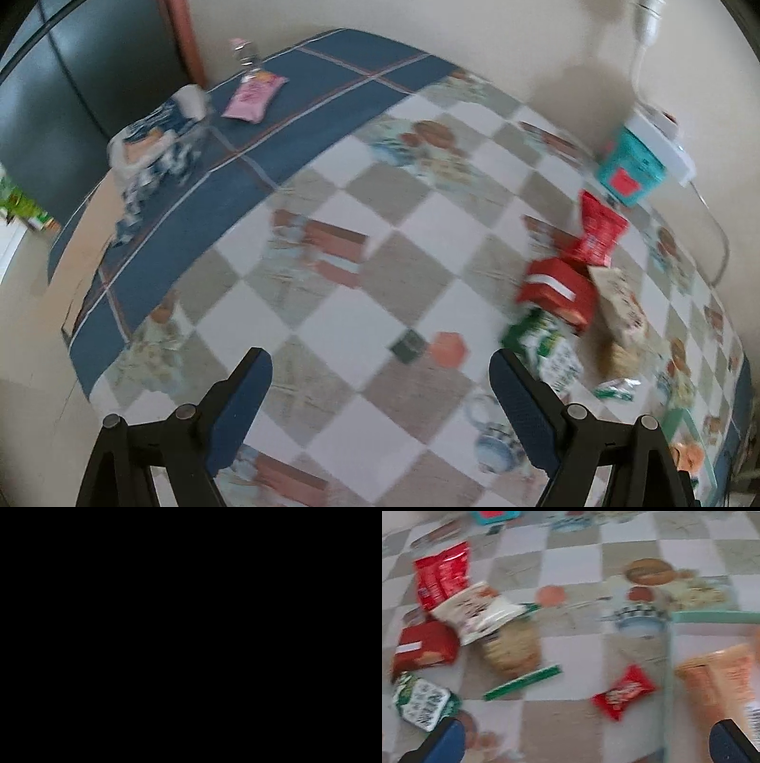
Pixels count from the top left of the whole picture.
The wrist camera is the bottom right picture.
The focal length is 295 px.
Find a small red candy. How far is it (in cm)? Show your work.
Location: (624, 692)
Edge pixels: (602, 713), (646, 674)
Span in pixels = √((646 - 602)² + (713 - 674)²) = 59 px
Real span ≈ 4.5 cm
Distance = focal length · real span / span in pixels = 295 · 4.5 / 59 = 22.5 cm
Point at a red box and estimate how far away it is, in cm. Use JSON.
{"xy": [425, 649], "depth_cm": 25.2}
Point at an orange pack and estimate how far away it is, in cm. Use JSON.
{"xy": [723, 679], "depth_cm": 17.7}
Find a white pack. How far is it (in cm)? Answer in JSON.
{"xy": [479, 612], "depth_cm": 23.8}
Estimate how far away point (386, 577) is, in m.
0.380
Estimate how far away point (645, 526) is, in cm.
33.8
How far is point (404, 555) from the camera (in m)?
0.404
